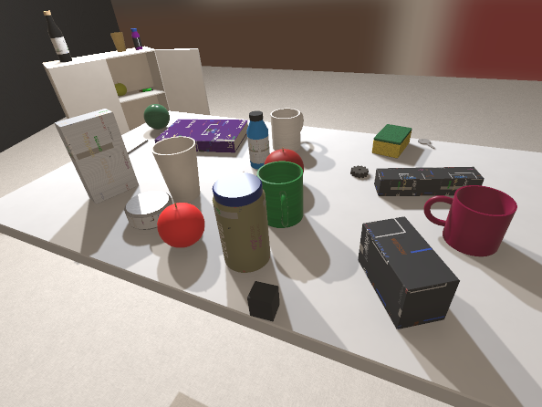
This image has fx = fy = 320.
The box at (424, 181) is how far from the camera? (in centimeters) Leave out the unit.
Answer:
60.0
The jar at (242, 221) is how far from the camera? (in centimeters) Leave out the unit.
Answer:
42.4
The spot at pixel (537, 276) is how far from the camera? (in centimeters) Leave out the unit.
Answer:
44.5
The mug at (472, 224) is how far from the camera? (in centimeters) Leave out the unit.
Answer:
46.1
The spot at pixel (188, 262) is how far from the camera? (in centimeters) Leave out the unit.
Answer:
51.4
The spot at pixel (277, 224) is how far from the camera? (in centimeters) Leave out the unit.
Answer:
56.5
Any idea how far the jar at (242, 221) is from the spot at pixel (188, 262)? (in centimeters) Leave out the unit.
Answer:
14.8
